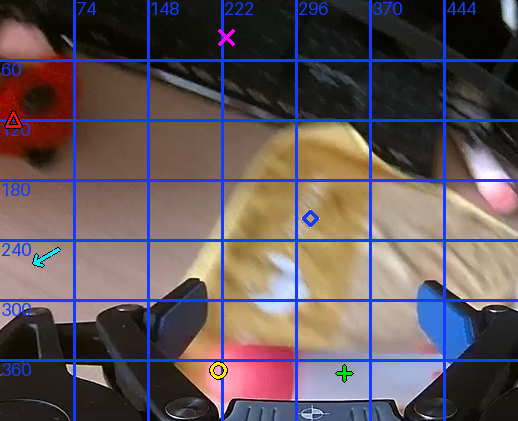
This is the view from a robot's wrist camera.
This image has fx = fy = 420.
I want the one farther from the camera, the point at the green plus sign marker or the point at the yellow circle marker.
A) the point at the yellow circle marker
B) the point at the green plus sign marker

B

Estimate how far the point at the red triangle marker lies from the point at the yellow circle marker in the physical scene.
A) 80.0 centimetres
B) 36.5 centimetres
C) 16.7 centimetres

C

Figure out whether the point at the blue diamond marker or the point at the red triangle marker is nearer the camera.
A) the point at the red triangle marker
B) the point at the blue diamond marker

A

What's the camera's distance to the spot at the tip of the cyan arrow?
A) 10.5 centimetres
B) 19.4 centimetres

B

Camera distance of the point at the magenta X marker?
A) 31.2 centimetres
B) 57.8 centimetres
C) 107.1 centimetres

A

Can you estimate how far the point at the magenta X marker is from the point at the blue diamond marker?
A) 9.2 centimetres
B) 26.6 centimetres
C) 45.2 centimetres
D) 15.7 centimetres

D

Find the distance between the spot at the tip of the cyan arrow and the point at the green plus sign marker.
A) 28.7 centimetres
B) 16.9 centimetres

B

